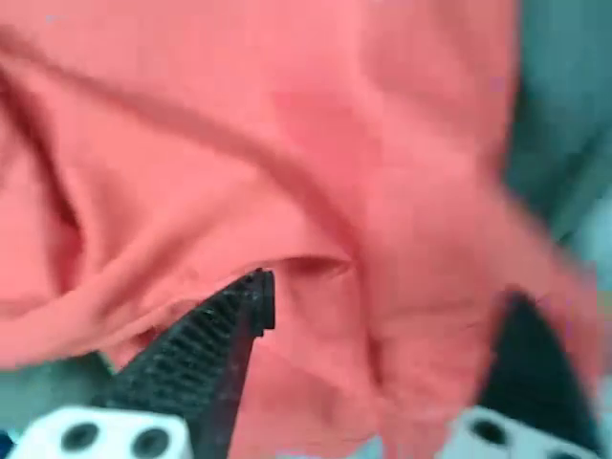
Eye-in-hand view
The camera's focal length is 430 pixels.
> Work out how far the surface at (120, 380) is from the camera's viewpoint. Tell me briefly.
0.087 meters or so.
> Distance from camera to the surface at (572, 118): does it exceed 0.1 meters?
Yes.
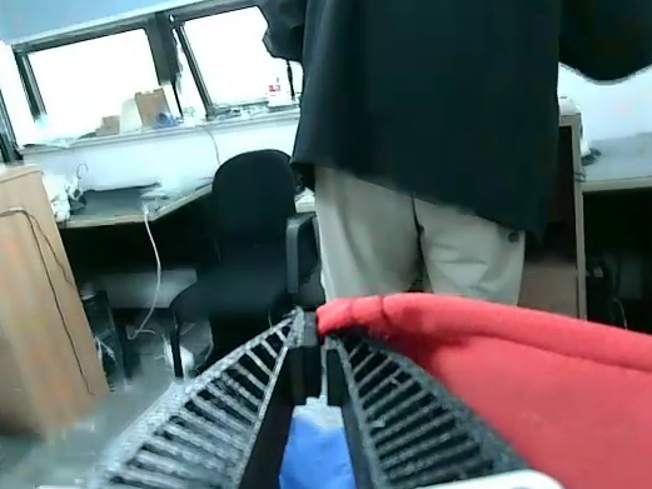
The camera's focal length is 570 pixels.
> Work out how far the surface at (218, 75) is from the camera's viewpoint. Tell me briefly.
2.299 meters or so.
> Distance from camera to the surface at (461, 418): does it exceed 0.06 meters?
Yes.
